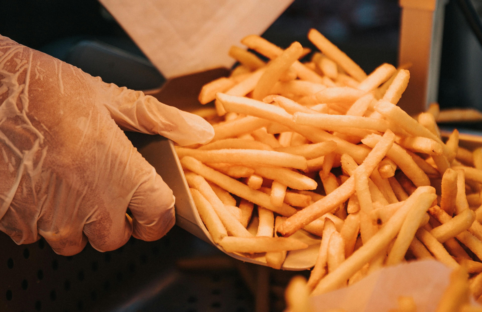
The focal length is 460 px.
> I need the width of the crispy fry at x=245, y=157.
0.009 metres.
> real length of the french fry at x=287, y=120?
0.093 metres.
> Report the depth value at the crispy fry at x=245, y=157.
0.254 metres.
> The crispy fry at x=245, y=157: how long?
0.073 metres.
